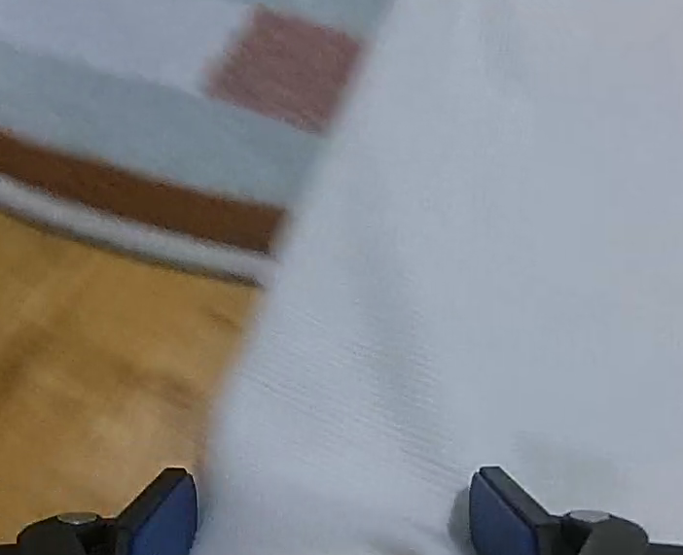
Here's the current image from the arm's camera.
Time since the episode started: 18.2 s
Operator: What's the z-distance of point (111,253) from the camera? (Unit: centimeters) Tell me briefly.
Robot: About 20.0cm.
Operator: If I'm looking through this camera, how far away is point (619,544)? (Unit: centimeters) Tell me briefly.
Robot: The depth is 9.3cm.
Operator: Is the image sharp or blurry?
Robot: Blurry
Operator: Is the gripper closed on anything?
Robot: No, its jaws are apart
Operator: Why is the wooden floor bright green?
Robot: The floor isn't green; it is a yellowish-brown colour.
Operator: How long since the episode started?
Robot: 18.2 seconds
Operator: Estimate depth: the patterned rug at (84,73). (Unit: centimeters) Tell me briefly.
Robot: Around 23.1cm.
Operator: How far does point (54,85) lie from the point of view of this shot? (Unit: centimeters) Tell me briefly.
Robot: Roughly 22.7cm.
